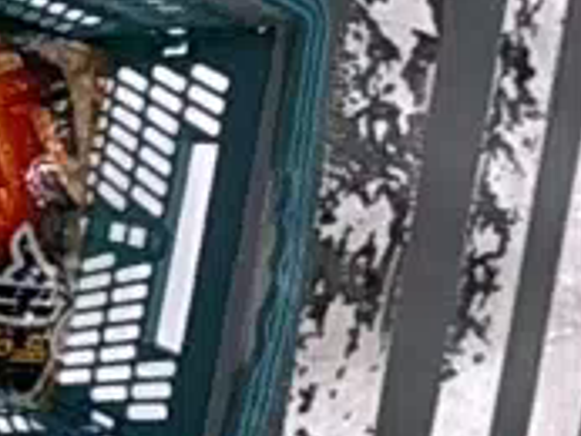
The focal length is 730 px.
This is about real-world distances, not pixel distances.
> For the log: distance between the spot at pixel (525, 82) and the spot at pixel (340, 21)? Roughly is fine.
95 centimeters.
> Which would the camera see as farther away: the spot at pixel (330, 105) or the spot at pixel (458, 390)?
The spot at pixel (458, 390).
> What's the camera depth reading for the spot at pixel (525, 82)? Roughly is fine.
244 centimeters.
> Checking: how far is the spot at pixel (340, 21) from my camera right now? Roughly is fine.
173 centimeters.
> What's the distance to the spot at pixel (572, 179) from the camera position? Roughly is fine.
284 centimeters.
